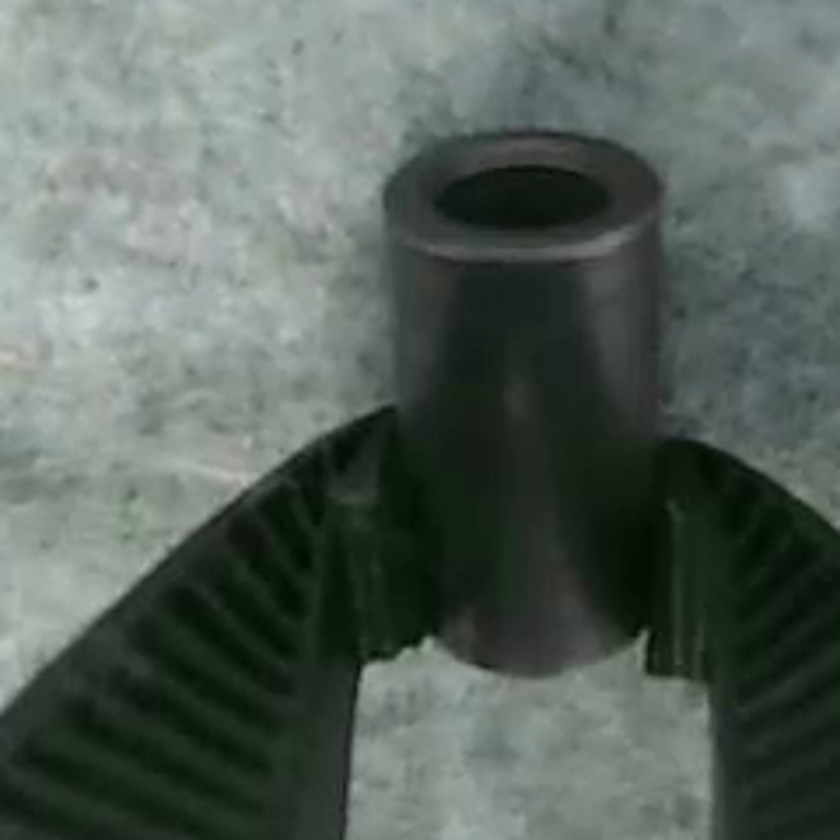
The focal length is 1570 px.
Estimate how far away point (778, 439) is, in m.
0.125
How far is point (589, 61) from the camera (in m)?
0.116
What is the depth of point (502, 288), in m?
0.101
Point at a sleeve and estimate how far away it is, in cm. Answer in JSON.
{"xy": [519, 341], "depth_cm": 10.3}
